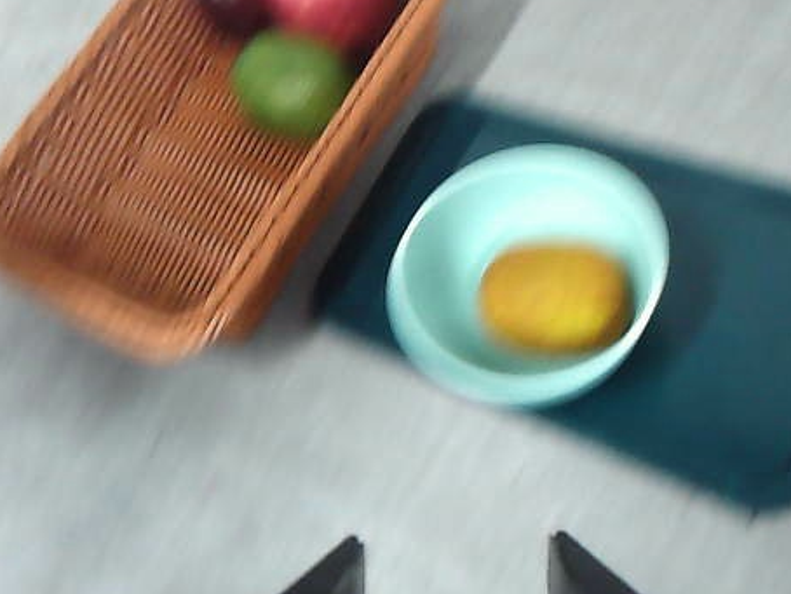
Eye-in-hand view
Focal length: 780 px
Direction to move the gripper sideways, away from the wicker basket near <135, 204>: right.
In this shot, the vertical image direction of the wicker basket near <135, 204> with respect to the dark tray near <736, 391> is up.
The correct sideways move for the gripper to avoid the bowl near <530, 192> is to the left.
